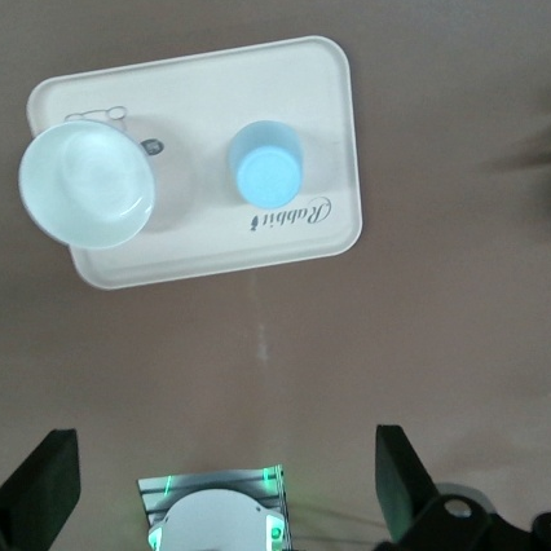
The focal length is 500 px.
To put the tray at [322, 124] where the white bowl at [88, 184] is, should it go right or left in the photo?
left

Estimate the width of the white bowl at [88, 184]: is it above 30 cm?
no

